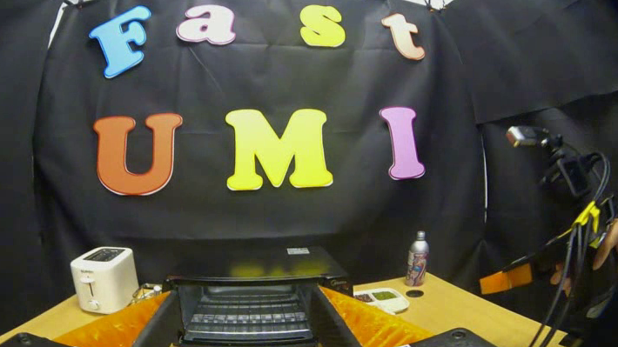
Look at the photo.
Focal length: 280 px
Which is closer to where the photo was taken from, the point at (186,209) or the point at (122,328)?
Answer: the point at (122,328)
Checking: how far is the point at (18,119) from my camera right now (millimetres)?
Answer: approx. 536 mm
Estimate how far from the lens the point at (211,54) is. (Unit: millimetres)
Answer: approx. 902 mm
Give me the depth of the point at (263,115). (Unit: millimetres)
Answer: approx. 954 mm
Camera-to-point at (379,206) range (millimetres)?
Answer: approx. 1028 mm
